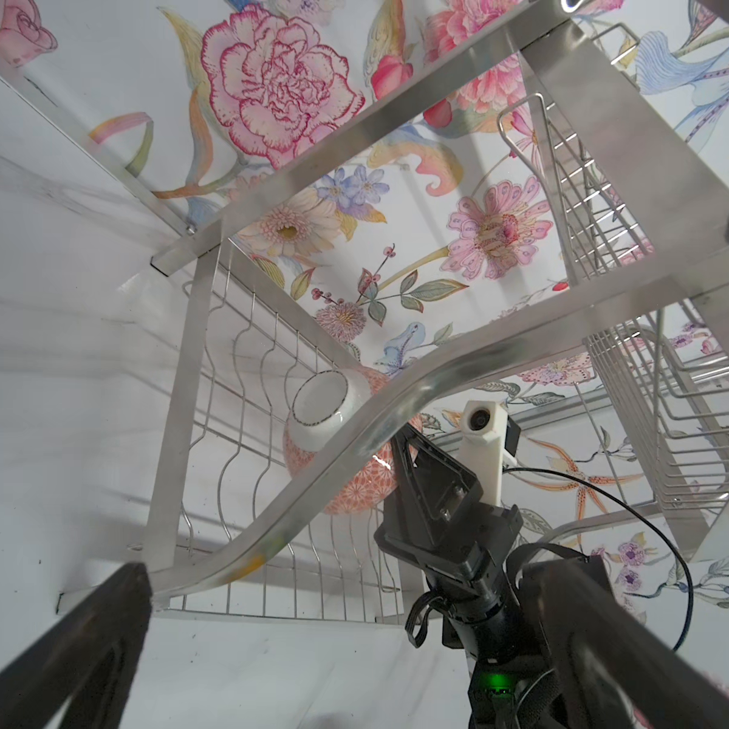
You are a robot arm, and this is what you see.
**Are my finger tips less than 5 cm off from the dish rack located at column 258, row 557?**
no

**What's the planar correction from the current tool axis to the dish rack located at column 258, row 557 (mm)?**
left: 41 mm, down: 72 mm

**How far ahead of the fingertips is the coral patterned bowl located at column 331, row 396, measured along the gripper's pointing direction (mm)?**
186 mm

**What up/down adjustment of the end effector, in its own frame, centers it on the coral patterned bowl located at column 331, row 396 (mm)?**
down: 68 mm

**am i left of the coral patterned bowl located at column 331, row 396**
no

